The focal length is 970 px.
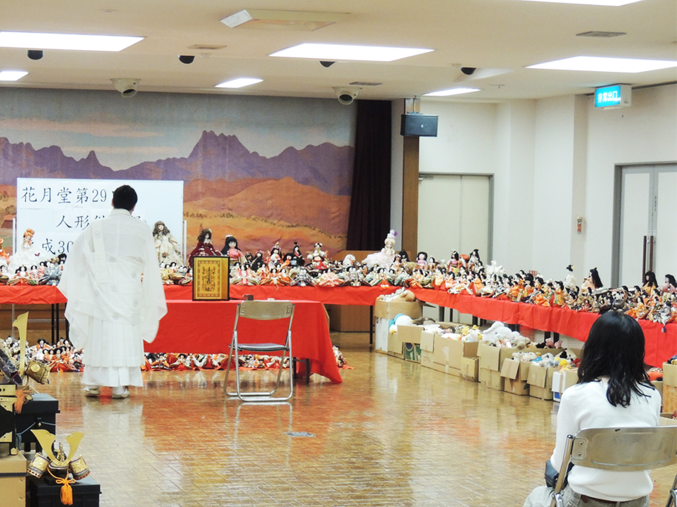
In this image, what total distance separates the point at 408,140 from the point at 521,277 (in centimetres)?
492

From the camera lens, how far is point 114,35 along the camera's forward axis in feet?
25.8

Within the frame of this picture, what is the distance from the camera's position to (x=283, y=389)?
8.27 metres

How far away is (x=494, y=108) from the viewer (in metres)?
14.6

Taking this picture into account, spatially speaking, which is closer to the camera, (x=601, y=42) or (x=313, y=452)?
(x=313, y=452)

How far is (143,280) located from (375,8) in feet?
9.47

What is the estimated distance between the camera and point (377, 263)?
41.1ft

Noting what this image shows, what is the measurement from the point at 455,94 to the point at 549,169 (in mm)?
1728

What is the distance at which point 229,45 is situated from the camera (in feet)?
27.4

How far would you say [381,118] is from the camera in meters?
14.5

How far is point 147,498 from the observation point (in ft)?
16.0

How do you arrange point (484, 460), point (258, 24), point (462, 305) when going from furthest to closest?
1. point (462, 305)
2. point (258, 24)
3. point (484, 460)

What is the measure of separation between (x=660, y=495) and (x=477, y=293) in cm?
484

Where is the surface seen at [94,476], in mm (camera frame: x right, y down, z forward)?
(-1324, 1213, 5254)

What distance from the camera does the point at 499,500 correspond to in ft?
16.4

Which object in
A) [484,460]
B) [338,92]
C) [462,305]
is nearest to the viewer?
[484,460]

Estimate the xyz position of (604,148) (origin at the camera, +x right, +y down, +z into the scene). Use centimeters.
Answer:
(348, -137, 1268)

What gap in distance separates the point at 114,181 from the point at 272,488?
30.3 ft

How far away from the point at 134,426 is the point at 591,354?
4091 mm

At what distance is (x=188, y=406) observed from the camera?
739 centimetres

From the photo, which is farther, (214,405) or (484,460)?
(214,405)

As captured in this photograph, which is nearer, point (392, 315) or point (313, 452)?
point (313, 452)

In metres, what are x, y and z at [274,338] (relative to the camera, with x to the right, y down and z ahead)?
(-0.56, 0.75, 8.45)
